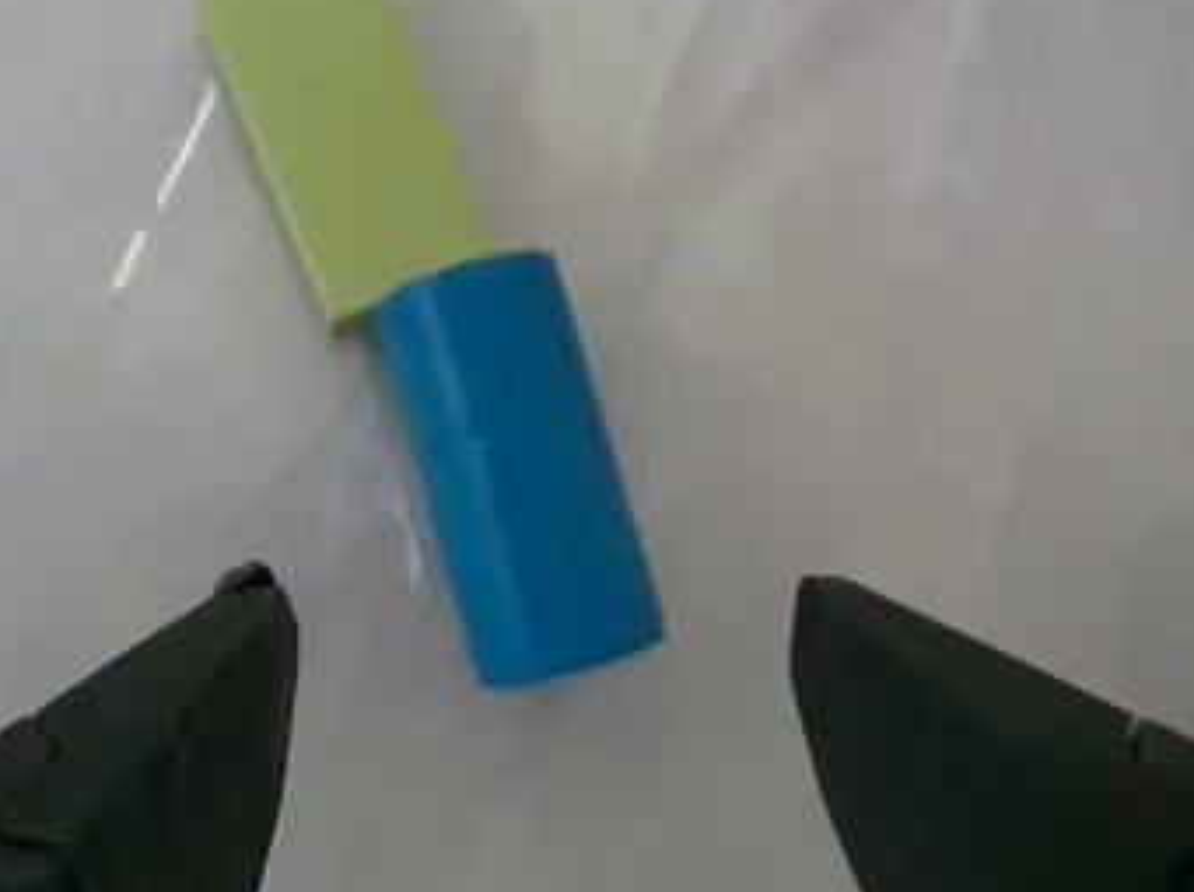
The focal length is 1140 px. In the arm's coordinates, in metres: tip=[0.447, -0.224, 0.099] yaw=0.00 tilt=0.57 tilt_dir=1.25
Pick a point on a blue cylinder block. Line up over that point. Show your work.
Blue cylinder block: at (516, 466)
Where the gripper would land: (409, 628)
Error right in the image ≈ 0.012 m
Error up in the image ≈ 0.024 m
Image right, in the arm's axes = (cos(yaw), sin(yaw)) = (cos(0.00), sin(0.00)) = (1.000, 0.000)
Image up, in the arm's axes = (-sin(yaw), cos(yaw)) = (0.000, 1.000)
Move = error right × image right + error up × image up = 0.012 × (1.000, 0.000) + 0.024 × (0.000, 1.000) = (0.012, 0.024) m
Goal = tip + move = (0.447, -0.224) + (0.012, 0.024) = (0.459, -0.200) m
Length of the move = √(0.012² + 0.024²) = 0.027 m
Already lined up (within 0.02 m)? 0.027 ≥ 0.02, so no
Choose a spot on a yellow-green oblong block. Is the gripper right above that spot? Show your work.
Yellow-green oblong block: at (334, 127)
Where the gripper would land: (409, 628)
Error right in the image ≈ -0.016 m
Error up in the image ≈ 0.080 m
Image right, in the arm's axes = (cos(yaw), sin(yaw)) = (cos(0.00), sin(0.00)) = (1.000, 0.000)
Image up, in the arm's axes = (-sin(yaw), cos(yaw)) = (0.000, 1.000)
Move = error right × image right + error up × image up = -0.016 × (1.000, 0.000) + 0.080 × (0.000, 1.000) = (-0.016, 0.080) m
Goal = tip + move = (0.447, -0.224) + (-0.016, 0.080) = (0.431, -0.144) m
Length of the move = √((-0.016)² + 0.080²) = 0.082 m
Lined up (within 0.02 m)? 0.082 ≥ 0.02, so no
